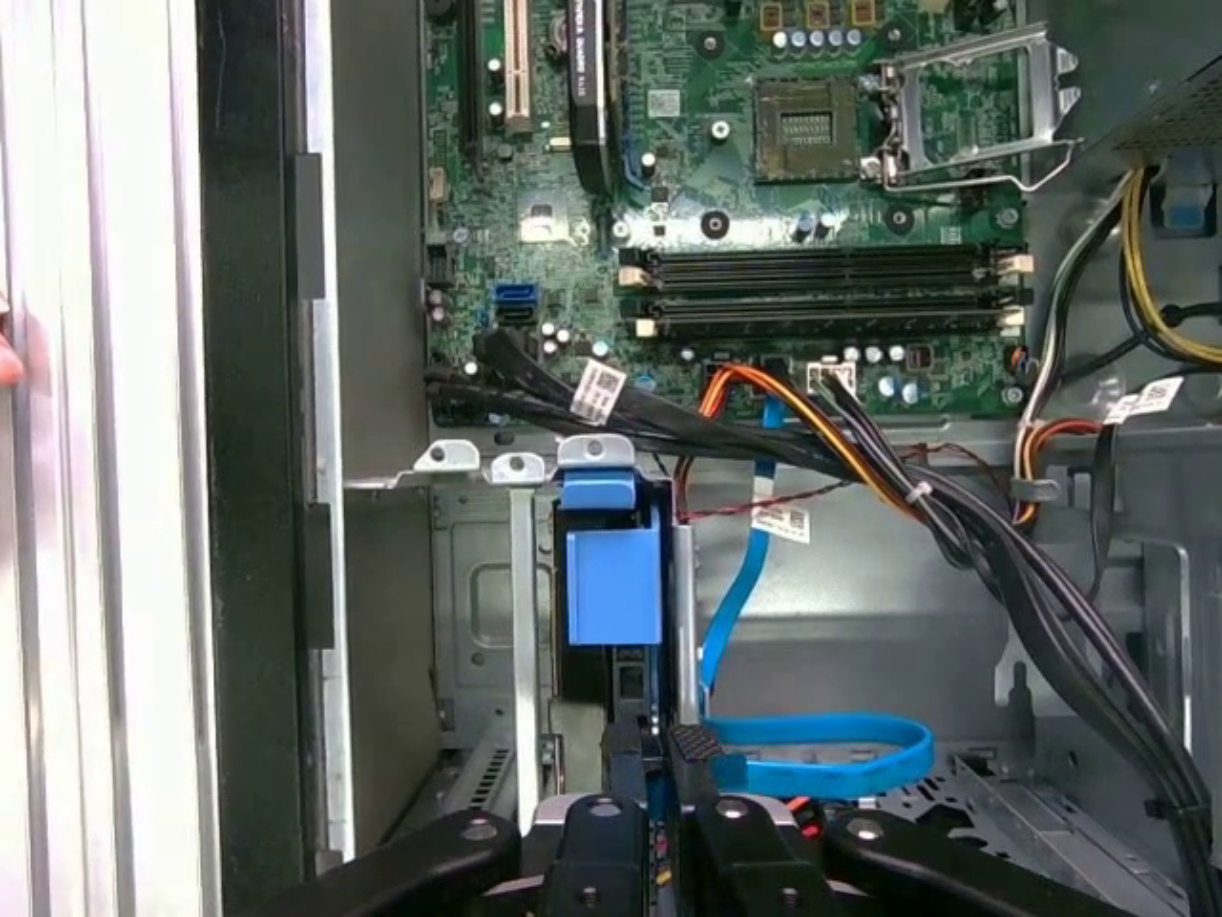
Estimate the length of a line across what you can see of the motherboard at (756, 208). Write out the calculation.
Physical span ≈ 24.5 cm
Opposite edges: (428, 208), (1022, 208)
Span in pixels = 1022 − 428 = 594 px
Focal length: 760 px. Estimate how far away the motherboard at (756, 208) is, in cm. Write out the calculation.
Distance from the camera = focal length × physical span / span in pixels = 760 × 24.5 / 594 = 31.3 cm
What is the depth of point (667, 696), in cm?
18.2
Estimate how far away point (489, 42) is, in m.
0.310
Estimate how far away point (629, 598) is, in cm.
17.3
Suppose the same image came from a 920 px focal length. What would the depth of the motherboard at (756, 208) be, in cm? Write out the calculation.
Distance from the camera = focal length × physical span / span in pixels = 920 × 24.5 / 594 = 37.9 cm
